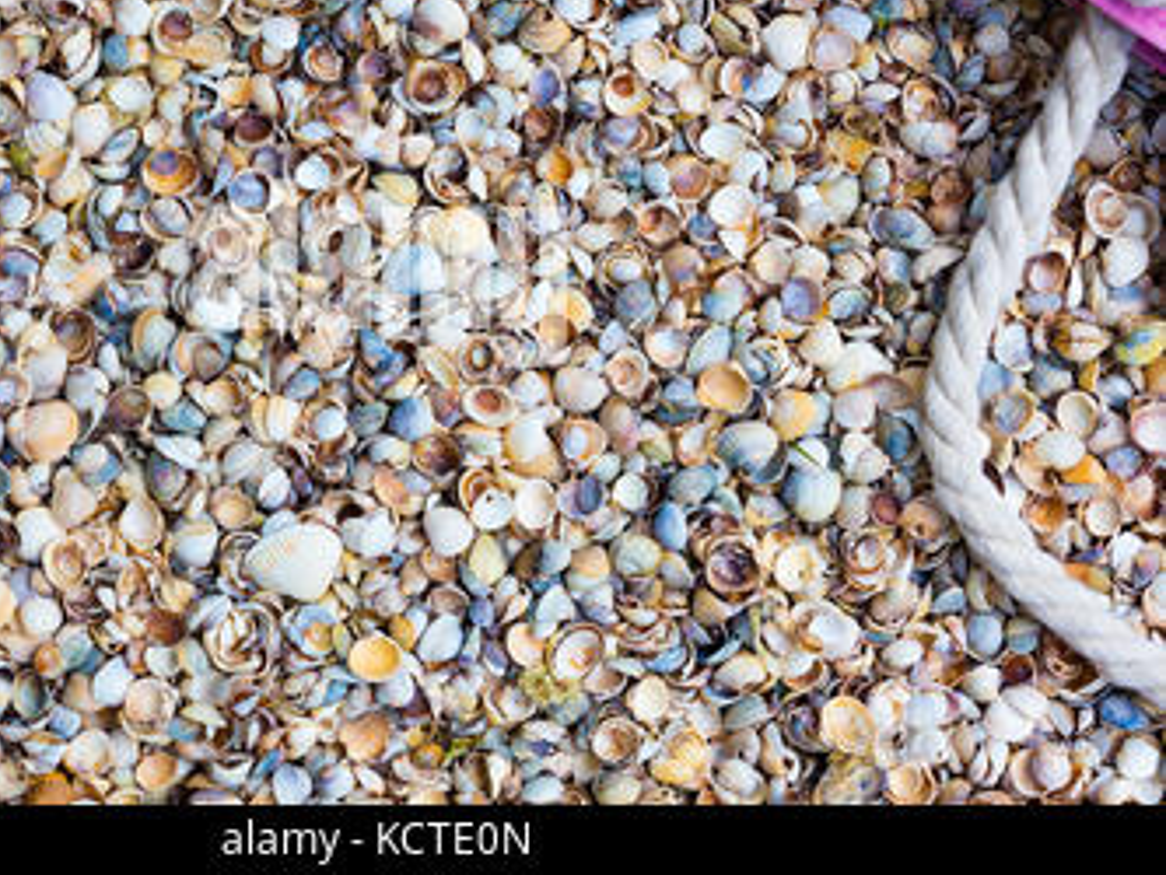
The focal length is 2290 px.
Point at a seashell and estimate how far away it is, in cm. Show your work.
Position in the image: (295, 561)
Endpoints: (246, 568), (341, 554)
Size in pixels = sqrt((341 - 246)^2 + (568 - 554)^2) = 96 px
Physical size ≈ 3.4 cm
Depth = focal length * physical size / size in pixels = 2290 * 3.4 / 96 = 81.1 cm
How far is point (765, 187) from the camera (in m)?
0.84
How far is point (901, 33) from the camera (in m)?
0.85
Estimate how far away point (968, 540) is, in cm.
82.2
